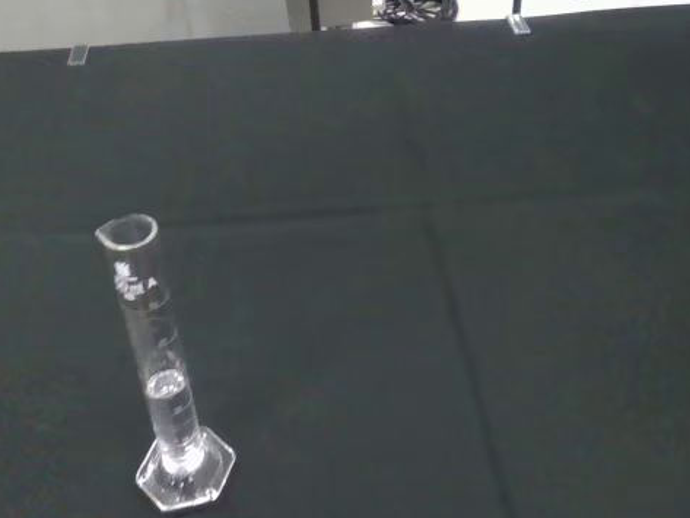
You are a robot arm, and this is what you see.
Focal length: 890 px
Prompt: Depth reading at point [121, 361]?
(1) 0.647 metres
(2) 0.329 metres
Response: 1

Prompt: Determine the distance from point [121, 361] to point [686, 321].
(1) 0.414 metres
(2) 0.588 metres
(3) 0.292 metres
Response: 1

Prompt: Which is nearer in depth, point [149, 323] or point [686, 321]?
(1) point [686, 321]
(2) point [149, 323]
Response: 2

Prompt: Distance of point [178, 493] from the lens?
(1) 0.185 metres
(2) 0.321 metres
(3) 0.554 metres
Response: 3

